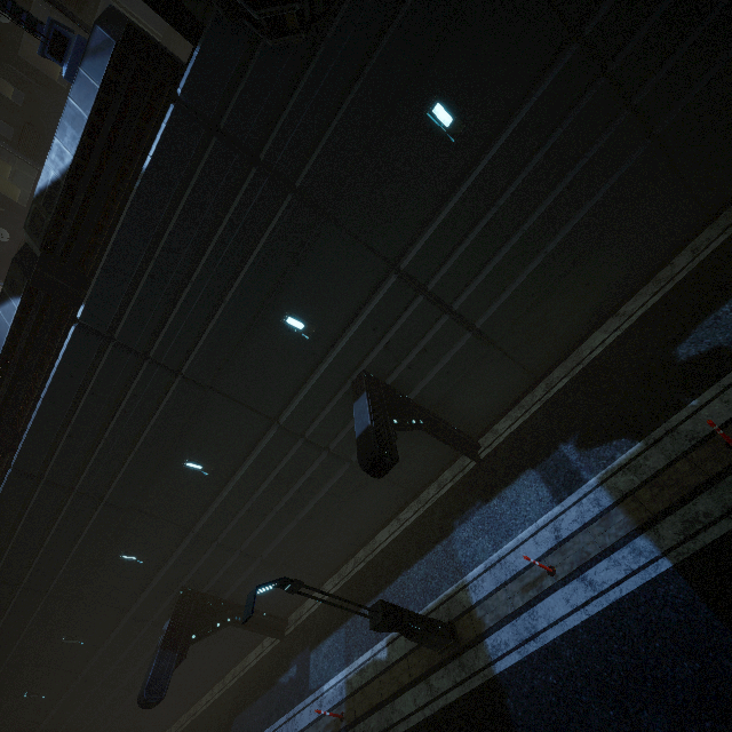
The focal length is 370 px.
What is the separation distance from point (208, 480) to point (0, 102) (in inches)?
695

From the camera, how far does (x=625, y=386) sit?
30.3ft

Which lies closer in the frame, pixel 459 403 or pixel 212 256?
pixel 212 256

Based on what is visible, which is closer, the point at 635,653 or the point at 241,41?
the point at 635,653

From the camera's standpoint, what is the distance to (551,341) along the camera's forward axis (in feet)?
36.3

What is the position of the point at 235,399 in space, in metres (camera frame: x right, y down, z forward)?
(-4.03, 1.04, 11.27)

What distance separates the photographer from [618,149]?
28.1 ft

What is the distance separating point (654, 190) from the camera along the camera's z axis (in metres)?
9.25

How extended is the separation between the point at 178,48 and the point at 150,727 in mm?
34434

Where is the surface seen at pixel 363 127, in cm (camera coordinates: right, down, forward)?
(-6, -519, 797)

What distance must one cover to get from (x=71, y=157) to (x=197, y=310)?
417 cm

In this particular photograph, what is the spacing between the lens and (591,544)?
7941mm

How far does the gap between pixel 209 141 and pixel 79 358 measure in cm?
670

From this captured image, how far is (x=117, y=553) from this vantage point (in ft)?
45.6

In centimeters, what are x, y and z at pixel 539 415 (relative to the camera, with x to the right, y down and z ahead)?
(517, 149, 1093)

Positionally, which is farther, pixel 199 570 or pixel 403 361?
pixel 199 570

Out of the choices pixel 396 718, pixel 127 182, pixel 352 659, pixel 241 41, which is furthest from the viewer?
pixel 352 659

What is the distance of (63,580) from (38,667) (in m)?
7.51

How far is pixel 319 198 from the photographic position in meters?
8.55

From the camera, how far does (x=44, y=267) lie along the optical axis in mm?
9188

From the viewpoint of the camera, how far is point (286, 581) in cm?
773

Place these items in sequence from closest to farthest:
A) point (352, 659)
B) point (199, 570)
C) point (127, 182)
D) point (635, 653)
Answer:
point (635, 653) < point (127, 182) < point (352, 659) < point (199, 570)

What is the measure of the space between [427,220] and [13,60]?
19.9m
